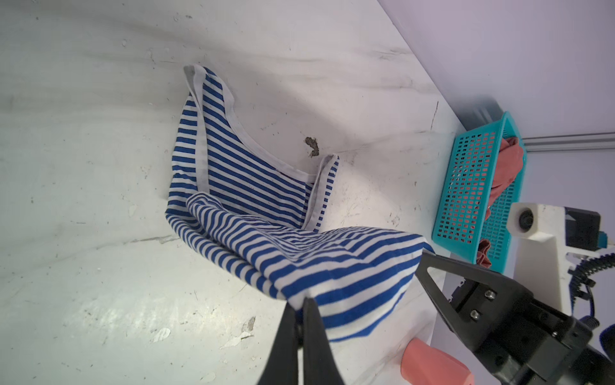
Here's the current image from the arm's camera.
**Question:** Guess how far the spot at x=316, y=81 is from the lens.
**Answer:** about 31.6 cm

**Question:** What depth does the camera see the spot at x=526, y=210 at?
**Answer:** about 20.0 cm

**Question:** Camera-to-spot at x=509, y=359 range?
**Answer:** about 15.9 cm

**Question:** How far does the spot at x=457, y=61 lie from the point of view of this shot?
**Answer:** about 46.2 cm

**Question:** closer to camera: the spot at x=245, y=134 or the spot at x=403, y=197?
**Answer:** the spot at x=245, y=134

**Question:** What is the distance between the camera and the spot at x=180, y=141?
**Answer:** about 22.4 cm

